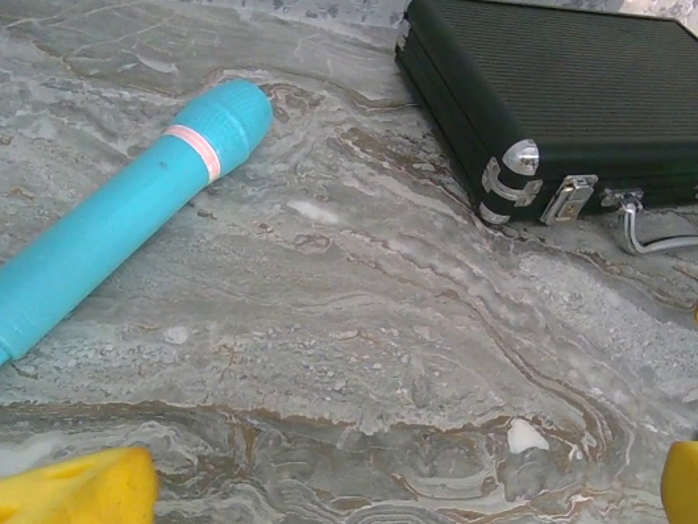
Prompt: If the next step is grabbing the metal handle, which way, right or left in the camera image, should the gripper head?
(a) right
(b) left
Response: a

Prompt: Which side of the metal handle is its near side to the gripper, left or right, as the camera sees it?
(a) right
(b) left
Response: b

